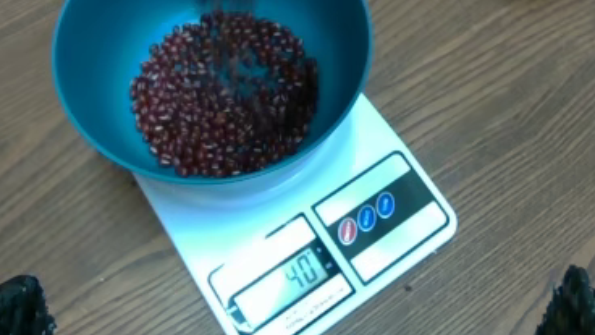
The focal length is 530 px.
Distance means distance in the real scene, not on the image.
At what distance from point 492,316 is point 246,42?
8.82 inches

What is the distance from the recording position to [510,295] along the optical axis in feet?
1.062

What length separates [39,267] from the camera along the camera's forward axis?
331mm

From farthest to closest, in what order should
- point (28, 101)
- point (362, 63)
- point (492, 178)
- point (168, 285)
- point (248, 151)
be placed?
point (28, 101)
point (492, 178)
point (168, 285)
point (248, 151)
point (362, 63)

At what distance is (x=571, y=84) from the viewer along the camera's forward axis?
37.4cm

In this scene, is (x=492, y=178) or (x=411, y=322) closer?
(x=411, y=322)

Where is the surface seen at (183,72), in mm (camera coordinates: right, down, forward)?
(-70, -59, 322)

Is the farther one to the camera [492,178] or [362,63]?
[492,178]

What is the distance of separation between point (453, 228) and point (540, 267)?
0.201 ft

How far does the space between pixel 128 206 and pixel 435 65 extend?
236mm

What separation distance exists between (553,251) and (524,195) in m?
0.039

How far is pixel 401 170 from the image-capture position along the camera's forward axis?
331mm

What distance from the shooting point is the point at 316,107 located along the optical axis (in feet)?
1.044

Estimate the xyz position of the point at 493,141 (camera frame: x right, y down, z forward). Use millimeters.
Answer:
(135, -18, 359)

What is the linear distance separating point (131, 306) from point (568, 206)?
28.3 cm

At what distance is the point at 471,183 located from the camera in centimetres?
34.8

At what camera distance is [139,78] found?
32.3cm

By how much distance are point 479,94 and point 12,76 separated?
33.9 centimetres

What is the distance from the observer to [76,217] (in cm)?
34.2

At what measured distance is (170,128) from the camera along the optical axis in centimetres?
31.0

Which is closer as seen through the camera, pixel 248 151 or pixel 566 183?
pixel 248 151

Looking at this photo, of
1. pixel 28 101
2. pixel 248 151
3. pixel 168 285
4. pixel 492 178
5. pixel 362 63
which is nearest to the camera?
pixel 362 63

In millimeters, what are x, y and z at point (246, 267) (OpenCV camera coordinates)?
(-29, 57, 311)
